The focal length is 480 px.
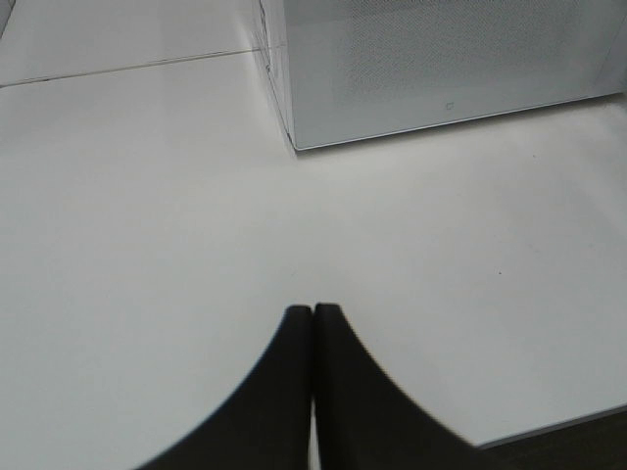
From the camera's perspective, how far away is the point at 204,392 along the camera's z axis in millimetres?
356

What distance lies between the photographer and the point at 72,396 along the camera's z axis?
35.8 centimetres

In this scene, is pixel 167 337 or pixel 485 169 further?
pixel 485 169

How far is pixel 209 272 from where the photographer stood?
1.388 feet

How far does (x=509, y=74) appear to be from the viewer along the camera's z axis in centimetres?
49.1

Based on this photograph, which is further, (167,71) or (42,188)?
(167,71)

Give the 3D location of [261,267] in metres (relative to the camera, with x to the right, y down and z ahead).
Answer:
(-0.045, 0.048, 0.424)

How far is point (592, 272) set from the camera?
40.7 cm

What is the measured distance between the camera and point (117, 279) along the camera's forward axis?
0.423m

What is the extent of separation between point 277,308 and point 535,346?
0.200 m

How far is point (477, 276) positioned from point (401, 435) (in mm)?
366

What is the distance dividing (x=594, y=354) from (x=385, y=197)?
8.39 inches

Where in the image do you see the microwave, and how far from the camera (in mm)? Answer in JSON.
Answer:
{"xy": [442, 68], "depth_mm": 466}

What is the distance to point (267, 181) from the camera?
1.615 feet

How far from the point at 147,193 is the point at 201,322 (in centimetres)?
16.4

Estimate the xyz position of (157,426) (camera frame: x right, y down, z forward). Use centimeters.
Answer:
(-10.8, 14.9, 34.2)

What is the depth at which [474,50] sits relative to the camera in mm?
459

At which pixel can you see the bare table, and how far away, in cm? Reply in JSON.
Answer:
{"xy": [147, 215], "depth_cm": 47.0}

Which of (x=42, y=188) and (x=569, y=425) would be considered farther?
(x=42, y=188)
